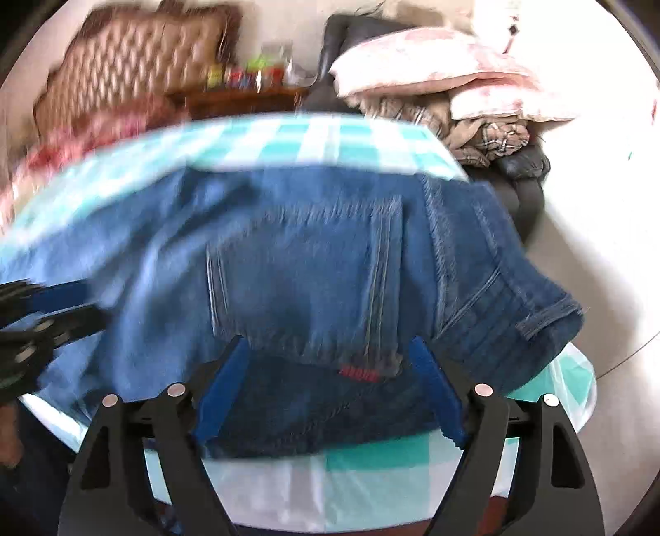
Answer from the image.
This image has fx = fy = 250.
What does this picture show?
A robot or hand-held gripper's view of folded blue denim lying on a green-and-white checked cloth, with furniture and pillows in the background.
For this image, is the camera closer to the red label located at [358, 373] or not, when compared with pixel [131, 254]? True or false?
True
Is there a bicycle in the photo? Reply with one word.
No
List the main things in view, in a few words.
Folded denim, checked cloth, gripper jaws, pillows, tufted headboard
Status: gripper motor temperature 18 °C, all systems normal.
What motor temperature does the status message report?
The reported motor temperature is 18 °C.
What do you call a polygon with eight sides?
An octagon
